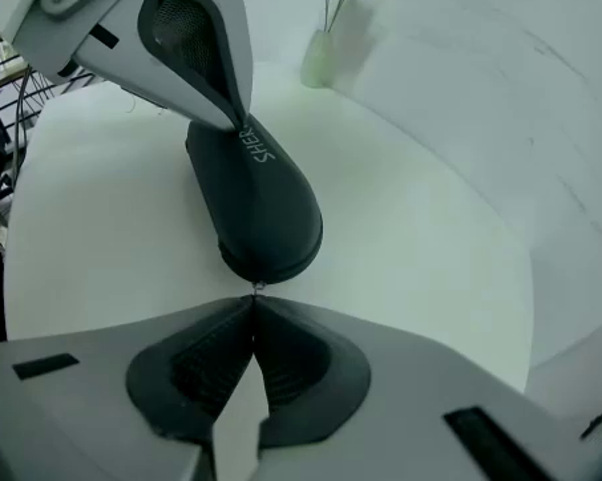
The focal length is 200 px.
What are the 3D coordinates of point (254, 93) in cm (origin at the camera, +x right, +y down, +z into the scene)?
(-7.6, -26.7, 29.9)

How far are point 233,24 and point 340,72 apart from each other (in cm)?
42.6

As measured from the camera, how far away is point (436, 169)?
0.320m

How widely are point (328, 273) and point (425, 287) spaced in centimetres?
9.8

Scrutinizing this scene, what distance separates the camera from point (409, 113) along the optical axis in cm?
34.4

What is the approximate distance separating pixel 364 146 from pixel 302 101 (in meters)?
0.154

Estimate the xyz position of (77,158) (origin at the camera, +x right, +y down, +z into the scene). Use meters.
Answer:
(-0.238, -0.078, 0.122)

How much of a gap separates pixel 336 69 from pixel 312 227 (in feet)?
1.537

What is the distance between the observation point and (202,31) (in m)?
0.067

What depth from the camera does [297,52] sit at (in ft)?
1.341

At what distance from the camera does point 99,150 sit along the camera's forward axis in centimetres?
13.6

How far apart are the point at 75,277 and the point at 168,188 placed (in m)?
0.105

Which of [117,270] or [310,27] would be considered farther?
[310,27]

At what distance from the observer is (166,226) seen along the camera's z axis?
13.2 cm

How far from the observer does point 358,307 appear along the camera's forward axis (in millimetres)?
151

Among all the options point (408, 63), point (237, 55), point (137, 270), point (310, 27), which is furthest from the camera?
point (310, 27)

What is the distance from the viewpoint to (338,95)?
1.293 feet

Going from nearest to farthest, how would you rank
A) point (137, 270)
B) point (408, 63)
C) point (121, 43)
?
point (121, 43)
point (137, 270)
point (408, 63)

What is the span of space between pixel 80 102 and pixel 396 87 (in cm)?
60.2

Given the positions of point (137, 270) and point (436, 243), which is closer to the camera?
point (137, 270)

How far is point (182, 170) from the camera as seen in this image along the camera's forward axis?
0.531 feet

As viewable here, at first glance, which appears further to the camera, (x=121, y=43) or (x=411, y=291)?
(x=411, y=291)

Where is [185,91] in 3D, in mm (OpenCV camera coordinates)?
(-59, -78, 76)
